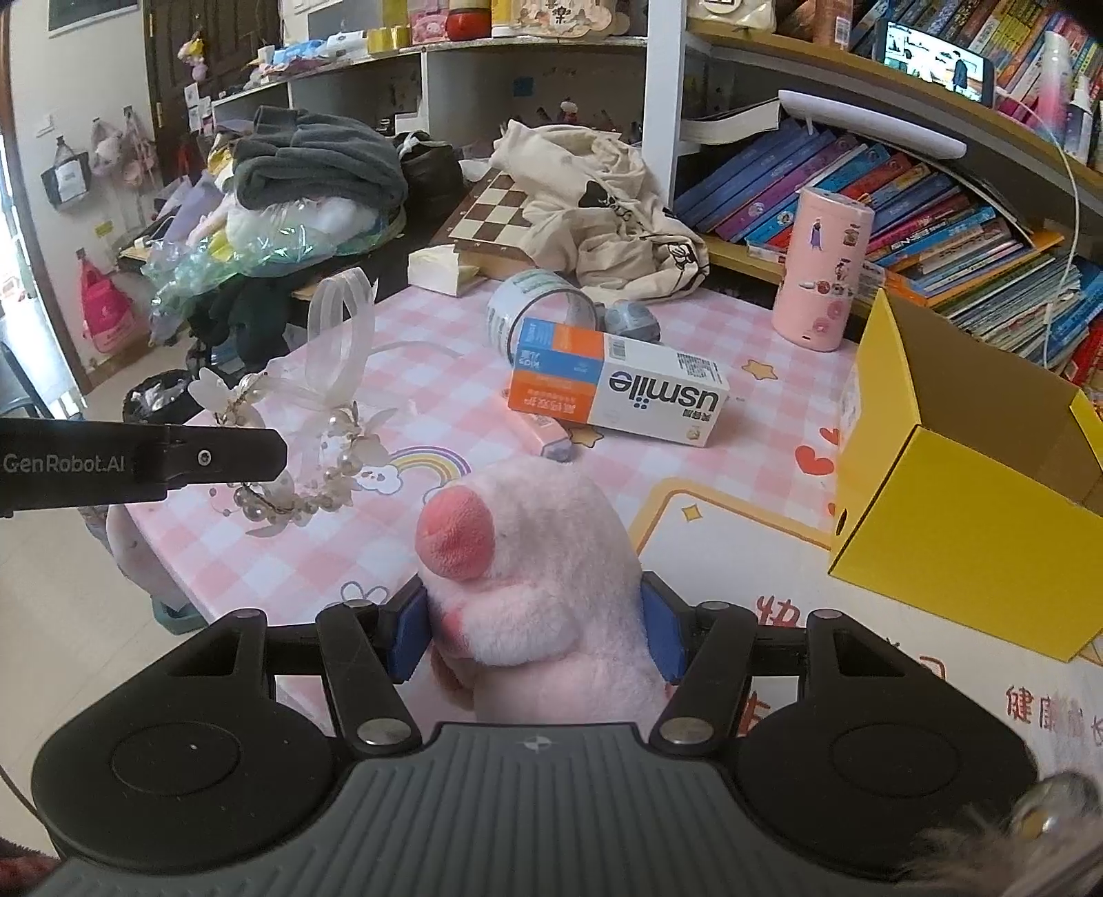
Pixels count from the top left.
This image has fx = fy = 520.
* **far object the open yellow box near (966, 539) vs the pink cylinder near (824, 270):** the pink cylinder
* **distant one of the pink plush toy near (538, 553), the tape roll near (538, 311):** the tape roll
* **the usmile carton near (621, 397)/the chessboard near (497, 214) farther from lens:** the chessboard
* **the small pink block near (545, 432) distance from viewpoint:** 351 millimeters
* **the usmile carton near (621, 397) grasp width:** 65 millimeters
